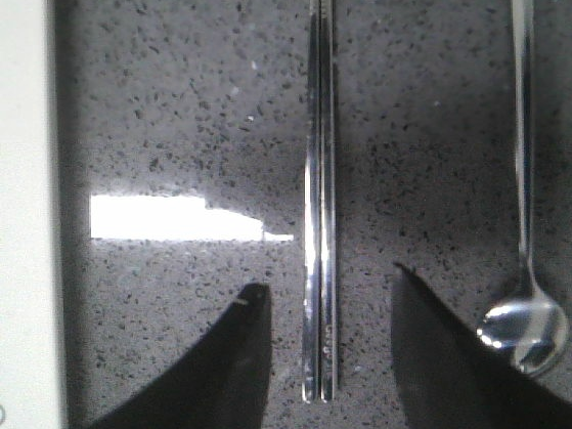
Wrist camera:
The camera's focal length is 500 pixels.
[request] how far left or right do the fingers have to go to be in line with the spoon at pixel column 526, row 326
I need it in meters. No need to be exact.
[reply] right 0.08
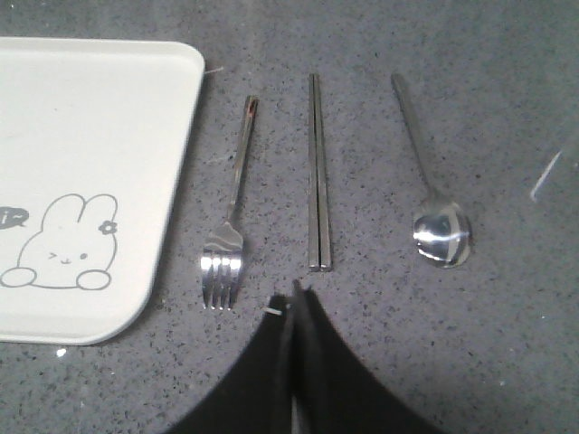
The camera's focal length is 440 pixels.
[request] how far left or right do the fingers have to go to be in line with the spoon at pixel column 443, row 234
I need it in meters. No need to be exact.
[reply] right 0.10
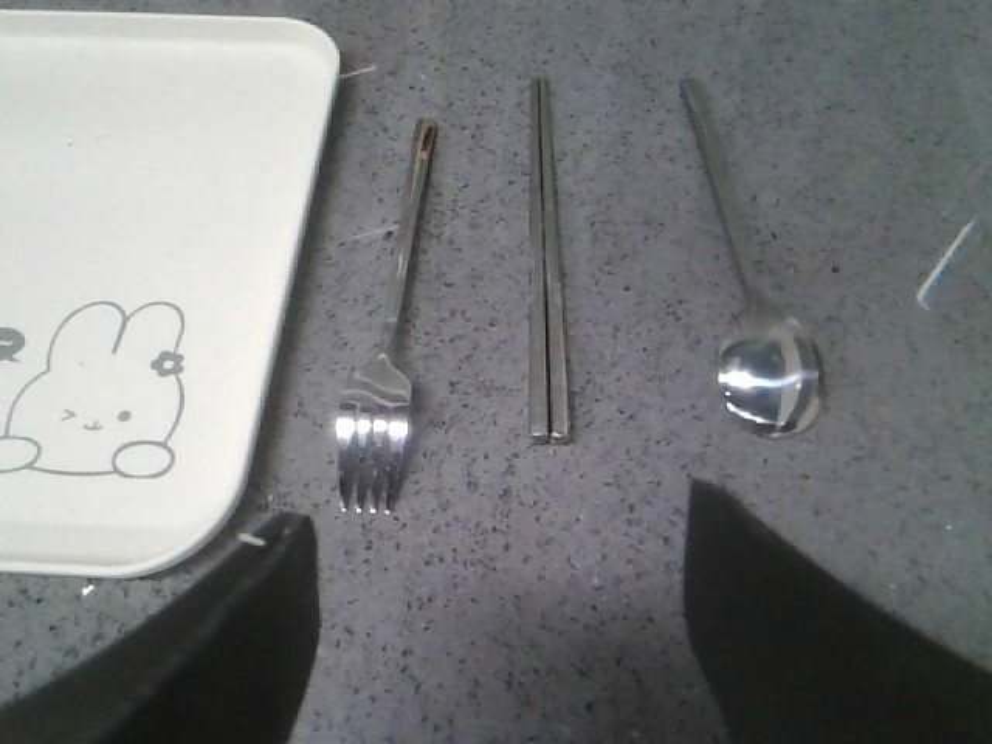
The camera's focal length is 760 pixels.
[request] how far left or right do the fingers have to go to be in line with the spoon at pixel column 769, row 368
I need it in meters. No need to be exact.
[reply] right 0.10
